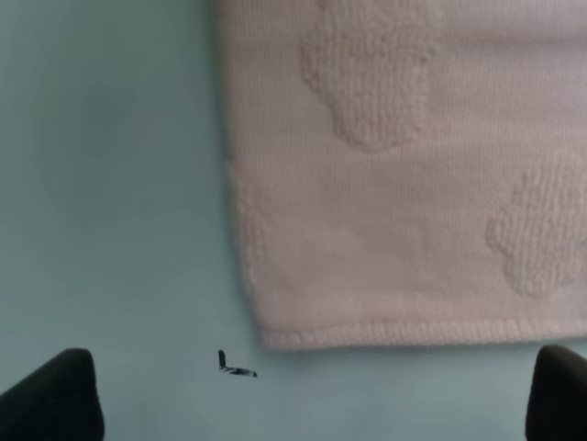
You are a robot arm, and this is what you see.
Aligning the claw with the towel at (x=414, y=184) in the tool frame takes 2.9 centimetres right and 2.8 centimetres up.
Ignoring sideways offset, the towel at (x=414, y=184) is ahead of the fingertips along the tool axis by 3.5 centimetres.
